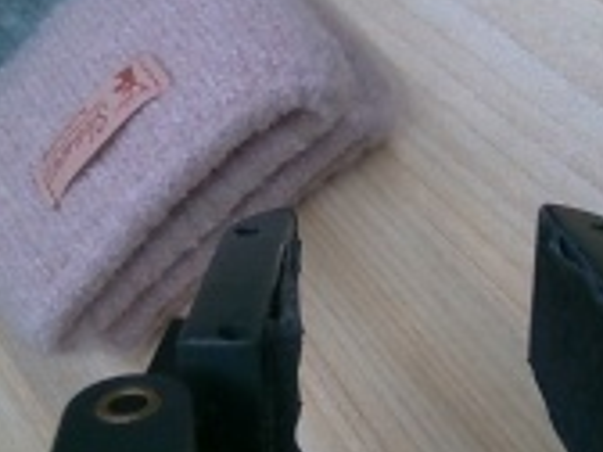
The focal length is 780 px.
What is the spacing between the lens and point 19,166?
16.2 centimetres

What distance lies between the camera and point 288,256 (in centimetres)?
9.5

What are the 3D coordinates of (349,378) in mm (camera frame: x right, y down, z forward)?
(10, 30, 156)

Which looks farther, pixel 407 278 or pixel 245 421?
pixel 407 278

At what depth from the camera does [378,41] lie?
0.175m

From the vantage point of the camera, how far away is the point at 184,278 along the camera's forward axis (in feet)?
0.536

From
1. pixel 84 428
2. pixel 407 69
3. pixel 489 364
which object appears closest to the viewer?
pixel 84 428

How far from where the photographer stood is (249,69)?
148 mm

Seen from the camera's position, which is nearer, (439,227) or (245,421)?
(245,421)

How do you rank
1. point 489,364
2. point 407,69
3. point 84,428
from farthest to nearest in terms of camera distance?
point 407,69, point 489,364, point 84,428

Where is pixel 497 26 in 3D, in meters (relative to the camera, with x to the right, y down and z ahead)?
(0.044, -0.044, 0.170)

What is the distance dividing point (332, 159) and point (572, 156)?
5.0cm

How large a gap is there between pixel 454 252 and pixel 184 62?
66 mm

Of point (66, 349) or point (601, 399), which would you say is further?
point (66, 349)

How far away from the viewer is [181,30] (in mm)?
155

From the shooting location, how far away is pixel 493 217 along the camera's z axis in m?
0.159

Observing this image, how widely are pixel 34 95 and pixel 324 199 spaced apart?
6.4cm

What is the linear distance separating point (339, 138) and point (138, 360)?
6.3 cm

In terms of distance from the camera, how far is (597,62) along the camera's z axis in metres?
0.163

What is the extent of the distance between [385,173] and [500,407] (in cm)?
5.3

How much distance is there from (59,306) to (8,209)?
0.024 meters

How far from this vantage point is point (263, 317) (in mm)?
77

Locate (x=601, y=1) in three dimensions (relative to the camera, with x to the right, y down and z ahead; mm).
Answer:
(66, -49, 167)
